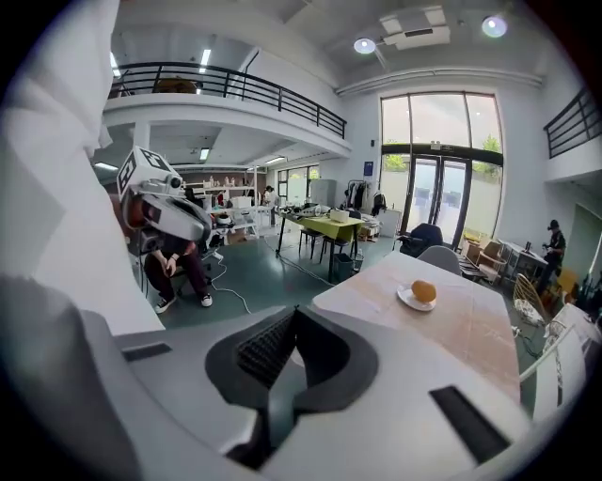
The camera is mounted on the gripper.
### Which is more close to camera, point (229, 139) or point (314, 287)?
Point (314, 287).

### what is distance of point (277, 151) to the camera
4.25 meters.

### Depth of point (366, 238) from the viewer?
3.35 meters.

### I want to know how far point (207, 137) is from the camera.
2.94 meters.

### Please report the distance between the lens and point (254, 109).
2.15 meters.

